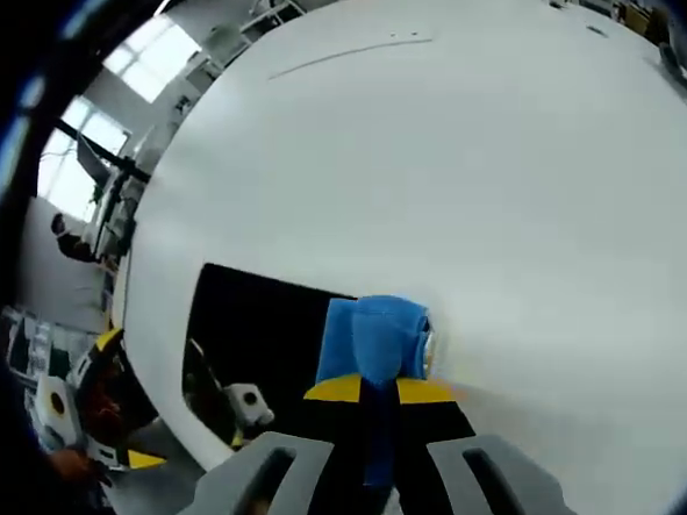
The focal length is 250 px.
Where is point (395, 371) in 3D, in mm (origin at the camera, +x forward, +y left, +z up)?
(99, -23, -51)

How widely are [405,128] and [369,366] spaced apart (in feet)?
0.591

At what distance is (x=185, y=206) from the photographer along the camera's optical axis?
1.027 feet

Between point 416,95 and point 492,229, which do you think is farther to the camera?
point 416,95

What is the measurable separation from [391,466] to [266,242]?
0.185 m

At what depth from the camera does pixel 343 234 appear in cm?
17.2

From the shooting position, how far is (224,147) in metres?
0.315

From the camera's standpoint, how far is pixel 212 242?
0.244 meters

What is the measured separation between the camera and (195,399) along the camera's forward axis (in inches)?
7.37

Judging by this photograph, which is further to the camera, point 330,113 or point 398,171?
point 330,113

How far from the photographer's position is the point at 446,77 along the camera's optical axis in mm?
182

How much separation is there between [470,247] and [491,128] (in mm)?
105

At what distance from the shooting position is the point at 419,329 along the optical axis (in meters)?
0.107

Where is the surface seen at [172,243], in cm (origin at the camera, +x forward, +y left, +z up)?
(30.0, 25.5, 2.3)

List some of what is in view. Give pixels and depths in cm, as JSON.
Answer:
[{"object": "blue cloth", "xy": [374, 336], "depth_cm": 10.5}]

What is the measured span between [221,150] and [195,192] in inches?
2.89

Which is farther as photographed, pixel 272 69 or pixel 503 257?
pixel 272 69

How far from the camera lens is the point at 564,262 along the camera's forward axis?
0.102 m
